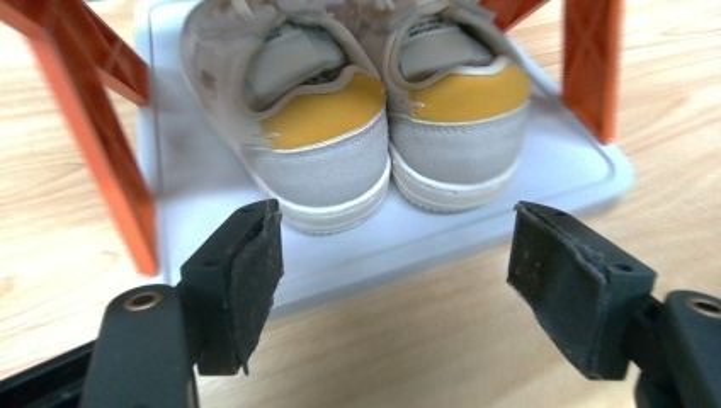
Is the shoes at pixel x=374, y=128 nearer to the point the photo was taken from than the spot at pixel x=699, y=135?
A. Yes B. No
A

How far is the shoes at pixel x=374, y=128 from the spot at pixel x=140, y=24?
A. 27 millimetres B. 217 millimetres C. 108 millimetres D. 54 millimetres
B

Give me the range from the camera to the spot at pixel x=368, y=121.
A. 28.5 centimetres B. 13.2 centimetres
B

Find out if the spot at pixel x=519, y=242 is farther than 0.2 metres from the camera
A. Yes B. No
B

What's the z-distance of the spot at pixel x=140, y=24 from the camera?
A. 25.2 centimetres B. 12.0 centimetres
A

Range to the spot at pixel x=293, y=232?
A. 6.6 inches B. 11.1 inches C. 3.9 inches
A

